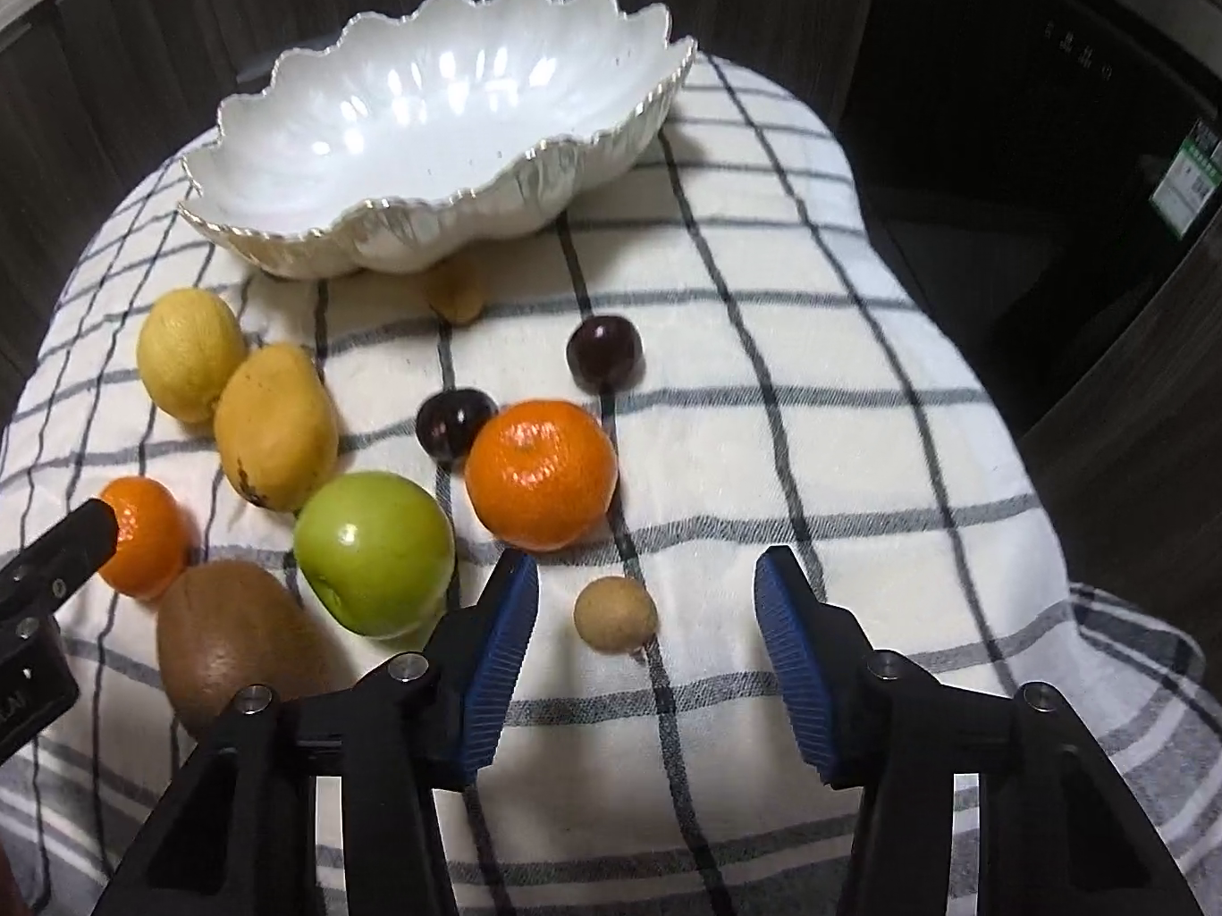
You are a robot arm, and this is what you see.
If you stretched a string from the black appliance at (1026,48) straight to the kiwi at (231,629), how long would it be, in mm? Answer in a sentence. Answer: As the crow flies, the black appliance at (1026,48) to the kiwi at (231,629) is 850 mm.
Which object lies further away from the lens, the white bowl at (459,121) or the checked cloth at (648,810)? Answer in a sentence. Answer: Comparing the white bowl at (459,121) with the checked cloth at (648,810), the object at greater depth is the white bowl.
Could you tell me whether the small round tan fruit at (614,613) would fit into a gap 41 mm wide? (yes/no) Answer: Yes
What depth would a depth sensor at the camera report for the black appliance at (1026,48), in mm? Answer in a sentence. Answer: The black appliance at (1026,48) is at a depth of 447 mm.
